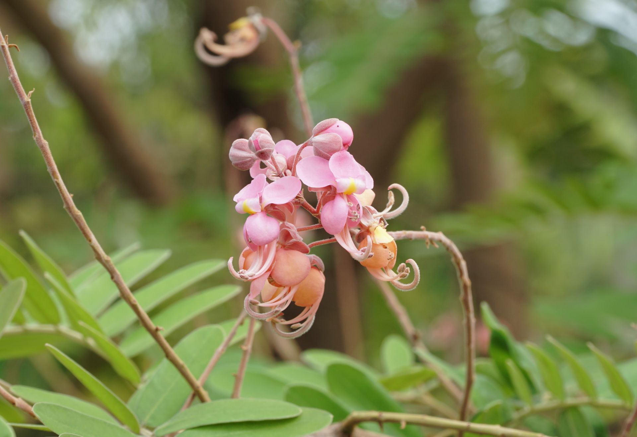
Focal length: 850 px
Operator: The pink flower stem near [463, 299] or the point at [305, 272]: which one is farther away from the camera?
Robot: pink flower stem near [463, 299]
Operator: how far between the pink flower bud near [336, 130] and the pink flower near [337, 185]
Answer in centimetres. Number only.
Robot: 1.8
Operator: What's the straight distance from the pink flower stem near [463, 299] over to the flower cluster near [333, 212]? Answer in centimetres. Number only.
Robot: 6.6
